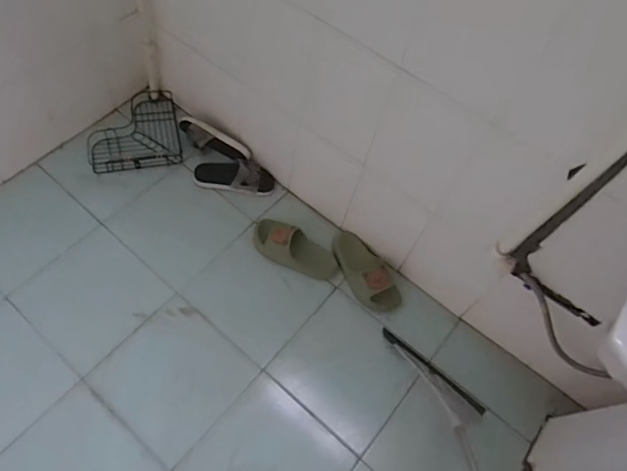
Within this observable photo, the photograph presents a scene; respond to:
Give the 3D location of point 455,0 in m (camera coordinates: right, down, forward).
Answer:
(0.233, -0.389, 0.834)

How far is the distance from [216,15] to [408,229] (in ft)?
2.441

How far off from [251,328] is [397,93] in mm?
657

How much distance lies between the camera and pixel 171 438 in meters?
1.089

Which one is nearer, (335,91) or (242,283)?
(335,91)

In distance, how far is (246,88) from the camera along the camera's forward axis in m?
1.378

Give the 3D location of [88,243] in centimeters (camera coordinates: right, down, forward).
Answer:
(-63.1, 2.2, 134.3)

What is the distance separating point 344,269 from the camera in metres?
1.344

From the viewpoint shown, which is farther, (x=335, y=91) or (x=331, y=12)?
(x=335, y=91)

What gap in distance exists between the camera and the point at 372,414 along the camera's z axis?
1.179 metres

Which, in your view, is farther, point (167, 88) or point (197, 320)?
point (167, 88)

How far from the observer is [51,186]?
1.426 m

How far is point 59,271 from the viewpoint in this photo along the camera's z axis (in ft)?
4.215

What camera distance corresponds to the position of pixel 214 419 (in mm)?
1126

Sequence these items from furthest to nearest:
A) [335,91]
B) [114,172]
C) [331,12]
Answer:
[114,172]
[335,91]
[331,12]

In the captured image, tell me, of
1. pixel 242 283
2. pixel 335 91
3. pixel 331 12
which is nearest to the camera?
pixel 331 12

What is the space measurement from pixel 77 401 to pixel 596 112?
1.173 meters

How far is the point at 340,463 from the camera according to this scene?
3.659ft

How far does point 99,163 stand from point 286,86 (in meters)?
0.640

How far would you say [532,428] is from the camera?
122.2 cm

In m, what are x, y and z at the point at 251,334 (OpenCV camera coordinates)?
(-0.156, 0.250, 1.232)

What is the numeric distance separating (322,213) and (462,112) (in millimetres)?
575

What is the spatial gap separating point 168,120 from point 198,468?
103.2 cm
